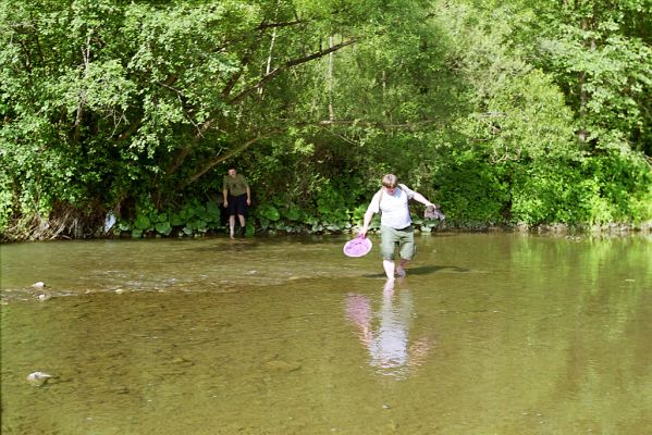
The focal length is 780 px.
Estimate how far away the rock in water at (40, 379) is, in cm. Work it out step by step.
Edge pixels: (26, 379), (54, 376)
True span: about 25.0 cm
Span in pixels = sqrt((54 - 26)^2 + (379 - 376)^2) = 28 px
Distance from the camera = focal length * true span / span in pixels = 780 * 25.0 / 28 = 696.4 cm
